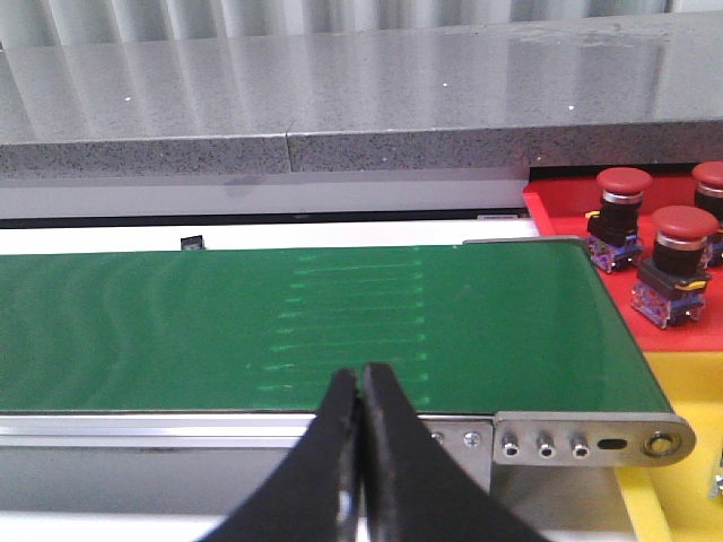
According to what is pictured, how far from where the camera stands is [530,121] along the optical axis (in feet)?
1.621

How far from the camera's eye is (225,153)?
52.7 centimetres

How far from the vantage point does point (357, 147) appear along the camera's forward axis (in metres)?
0.511

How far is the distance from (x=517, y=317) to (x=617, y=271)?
19.0 centimetres

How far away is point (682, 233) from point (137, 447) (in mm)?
332

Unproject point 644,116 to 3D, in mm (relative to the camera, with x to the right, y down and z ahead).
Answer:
(246, -121, 482)

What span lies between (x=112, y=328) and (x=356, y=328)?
139 mm

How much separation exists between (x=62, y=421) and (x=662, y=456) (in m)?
0.266

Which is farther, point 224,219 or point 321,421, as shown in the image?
point 224,219

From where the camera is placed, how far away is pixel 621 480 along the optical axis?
9.84 inches

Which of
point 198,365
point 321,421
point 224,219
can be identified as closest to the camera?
point 321,421

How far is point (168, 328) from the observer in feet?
1.026

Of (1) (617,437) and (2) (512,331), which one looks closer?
(1) (617,437)

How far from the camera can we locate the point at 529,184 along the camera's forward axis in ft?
1.721

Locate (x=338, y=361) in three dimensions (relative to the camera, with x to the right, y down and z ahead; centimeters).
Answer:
(-1.0, 5.2, 27.7)

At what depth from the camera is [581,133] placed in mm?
482

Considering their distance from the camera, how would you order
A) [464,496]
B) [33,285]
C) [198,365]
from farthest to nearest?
[33,285], [198,365], [464,496]

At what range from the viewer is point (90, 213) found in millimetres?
589

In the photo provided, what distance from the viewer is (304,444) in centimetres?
8.5

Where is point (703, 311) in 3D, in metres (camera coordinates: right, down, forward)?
(0.242, 0.037, 0.393)

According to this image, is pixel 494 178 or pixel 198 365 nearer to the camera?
pixel 198 365

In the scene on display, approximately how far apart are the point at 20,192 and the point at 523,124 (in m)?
0.502

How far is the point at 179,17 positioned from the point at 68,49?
0.214m
